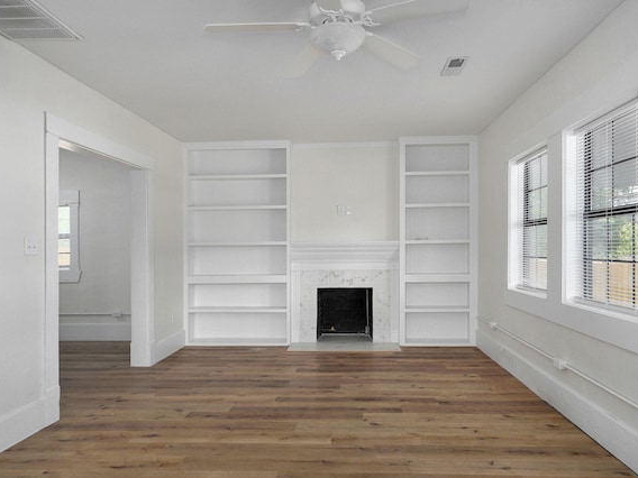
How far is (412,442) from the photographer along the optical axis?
269 centimetres

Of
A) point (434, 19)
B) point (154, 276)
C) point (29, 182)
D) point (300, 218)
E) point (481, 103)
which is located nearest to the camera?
point (434, 19)

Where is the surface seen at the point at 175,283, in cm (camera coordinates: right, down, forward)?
(-177, 55, 528)

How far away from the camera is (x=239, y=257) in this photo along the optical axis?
5.68m

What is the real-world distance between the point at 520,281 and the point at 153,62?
12.3ft

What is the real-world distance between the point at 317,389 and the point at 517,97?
3.22m

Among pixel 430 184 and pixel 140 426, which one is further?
pixel 430 184

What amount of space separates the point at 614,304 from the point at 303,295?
3558 millimetres

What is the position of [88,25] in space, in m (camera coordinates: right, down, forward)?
(-1.38, -1.28, 2.57)

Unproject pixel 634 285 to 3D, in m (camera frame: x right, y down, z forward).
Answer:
(1.84, 0.27, 2.42)

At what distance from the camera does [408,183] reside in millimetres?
5457

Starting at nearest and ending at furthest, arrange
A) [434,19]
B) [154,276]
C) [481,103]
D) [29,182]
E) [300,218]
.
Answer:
[434,19], [29,182], [481,103], [154,276], [300,218]

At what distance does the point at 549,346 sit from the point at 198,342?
4.08 meters

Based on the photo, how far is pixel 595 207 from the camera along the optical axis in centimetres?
281

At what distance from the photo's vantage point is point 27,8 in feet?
7.76

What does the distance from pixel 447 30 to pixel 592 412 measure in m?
2.59

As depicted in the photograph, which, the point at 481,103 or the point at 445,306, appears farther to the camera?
the point at 445,306

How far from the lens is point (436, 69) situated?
3178 millimetres

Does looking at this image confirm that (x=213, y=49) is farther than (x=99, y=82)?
No

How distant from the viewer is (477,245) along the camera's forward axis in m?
5.18

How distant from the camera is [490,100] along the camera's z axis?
12.8ft

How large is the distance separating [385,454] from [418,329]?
3048 mm

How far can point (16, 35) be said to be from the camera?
268 cm
